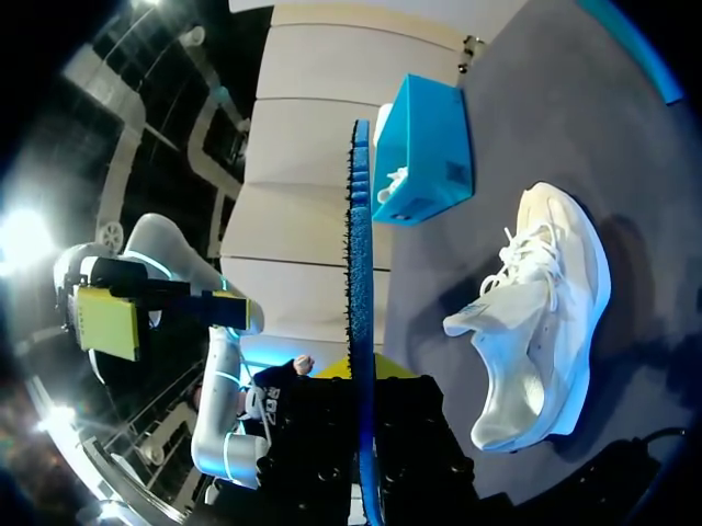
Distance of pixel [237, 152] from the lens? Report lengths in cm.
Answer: 421.6 centimeters
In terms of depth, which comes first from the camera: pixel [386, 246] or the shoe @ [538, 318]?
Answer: The shoe @ [538, 318]
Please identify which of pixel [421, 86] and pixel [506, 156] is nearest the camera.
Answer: Pixel [506, 156]
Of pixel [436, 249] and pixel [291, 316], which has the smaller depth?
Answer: Pixel [436, 249]
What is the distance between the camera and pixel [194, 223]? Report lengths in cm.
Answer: 377.1 centimeters
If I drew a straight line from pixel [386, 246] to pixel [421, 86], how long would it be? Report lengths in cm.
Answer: 145.8 centimeters
